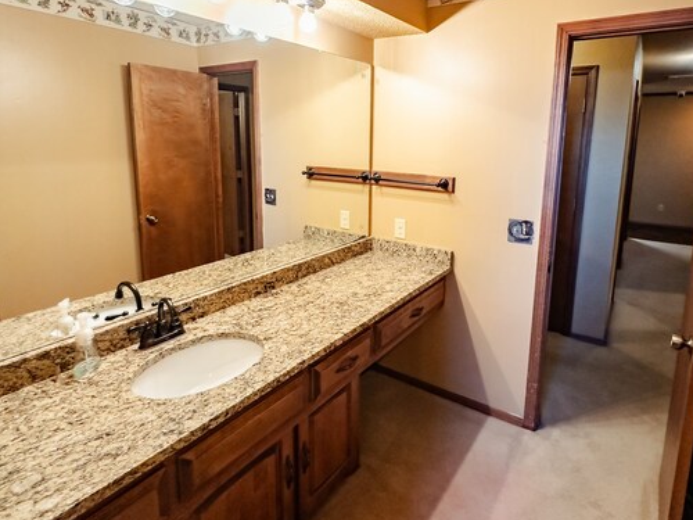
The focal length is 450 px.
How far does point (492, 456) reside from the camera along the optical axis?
2279mm

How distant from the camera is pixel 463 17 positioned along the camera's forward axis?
2214mm

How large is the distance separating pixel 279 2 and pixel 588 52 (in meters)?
2.36

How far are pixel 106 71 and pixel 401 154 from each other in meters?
1.58

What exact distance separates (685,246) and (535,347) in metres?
5.91

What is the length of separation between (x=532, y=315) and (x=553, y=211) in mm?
544

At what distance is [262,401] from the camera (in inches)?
52.8

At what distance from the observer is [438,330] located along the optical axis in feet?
8.80

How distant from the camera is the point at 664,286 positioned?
4.89 metres

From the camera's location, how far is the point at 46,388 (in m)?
1.24

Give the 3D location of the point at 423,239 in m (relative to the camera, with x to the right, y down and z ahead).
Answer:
(0.44, -0.12, 2.59)

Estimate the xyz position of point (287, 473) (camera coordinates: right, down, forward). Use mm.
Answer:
(-211, 753, 1619)

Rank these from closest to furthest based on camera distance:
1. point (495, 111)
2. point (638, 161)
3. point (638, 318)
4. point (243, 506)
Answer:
point (243, 506) → point (495, 111) → point (638, 318) → point (638, 161)

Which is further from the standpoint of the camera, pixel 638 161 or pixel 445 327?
pixel 638 161

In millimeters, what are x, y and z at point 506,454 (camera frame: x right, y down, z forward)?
(788, 955, 2299)

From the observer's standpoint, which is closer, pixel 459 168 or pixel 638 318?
pixel 459 168

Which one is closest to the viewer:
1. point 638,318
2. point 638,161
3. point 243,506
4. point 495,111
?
point 243,506

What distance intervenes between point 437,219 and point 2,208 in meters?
1.97

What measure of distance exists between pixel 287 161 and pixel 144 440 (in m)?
1.53

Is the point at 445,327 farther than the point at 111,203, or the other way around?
the point at 445,327

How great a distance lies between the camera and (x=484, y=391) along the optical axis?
102 inches

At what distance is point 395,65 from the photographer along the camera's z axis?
2.44 meters

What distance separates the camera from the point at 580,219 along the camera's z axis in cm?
331
